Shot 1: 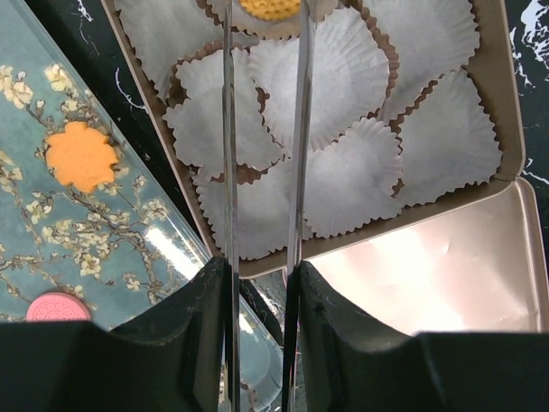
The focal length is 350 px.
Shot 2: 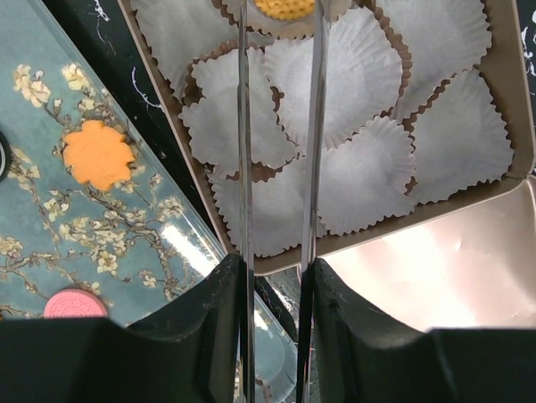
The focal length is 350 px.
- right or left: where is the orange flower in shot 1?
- left
